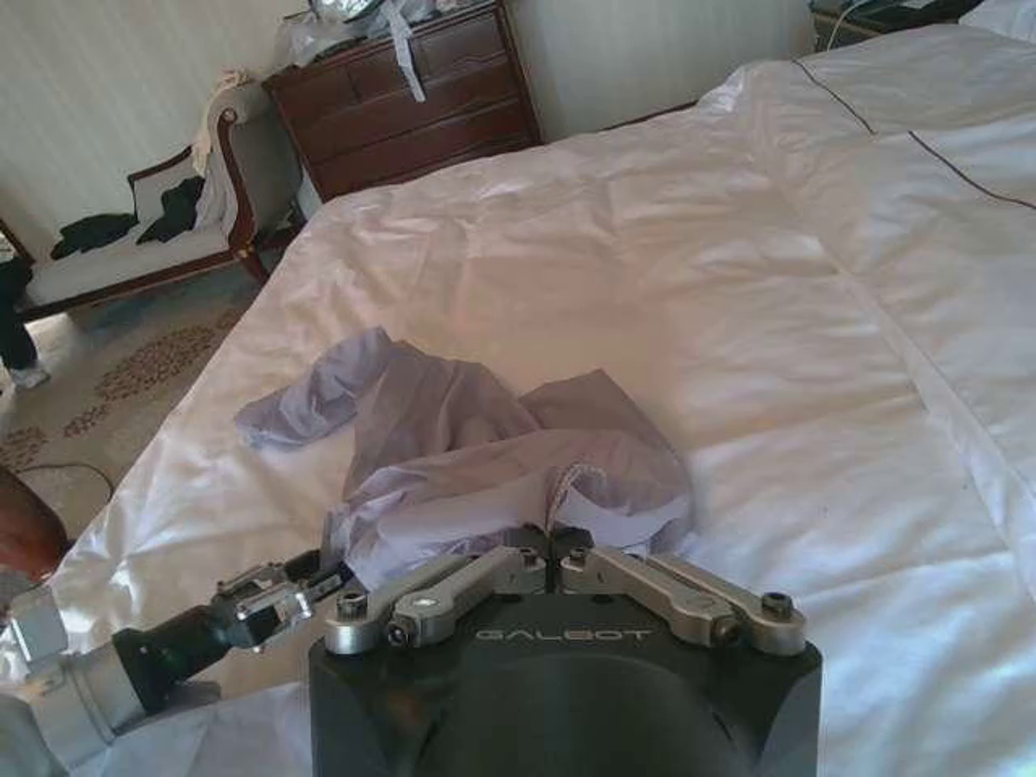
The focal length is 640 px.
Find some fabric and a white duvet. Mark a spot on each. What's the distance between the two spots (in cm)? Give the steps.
Fabric: pixel (99, 230), depth ≈ 363.8 cm
White duvet: pixel (806, 295), depth ≈ 76.5 cm
Offset in the image plane ≈ 286.3 cm
Depth offset = 363.8 − 76.5 = 287.3 cm
Straight-line distance = √(offset in the image plane² + depth offset²) = √(286.3² + 287.3²) = 405.6 cm
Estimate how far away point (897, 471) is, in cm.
53.1
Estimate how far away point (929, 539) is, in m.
0.477
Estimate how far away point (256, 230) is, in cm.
311.2
